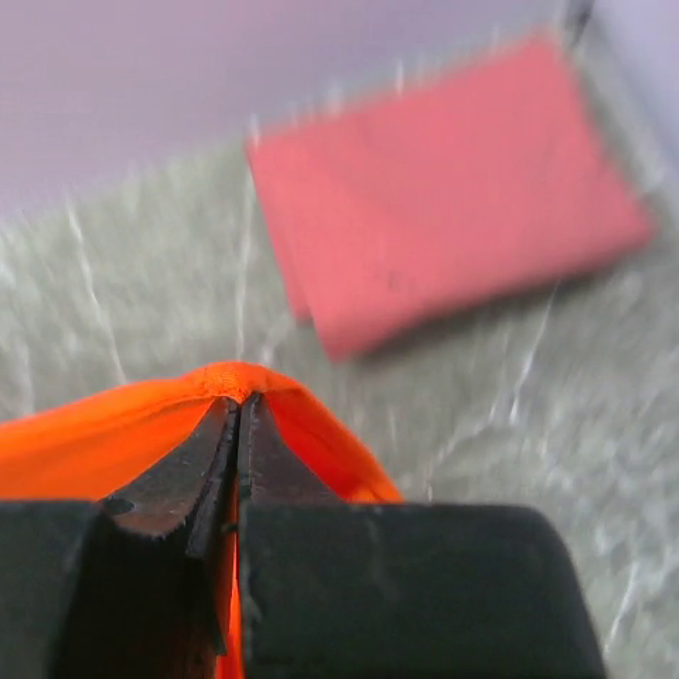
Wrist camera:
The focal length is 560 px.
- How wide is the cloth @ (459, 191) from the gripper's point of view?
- roughly 279mm
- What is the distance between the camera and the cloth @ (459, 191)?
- roughly 436mm
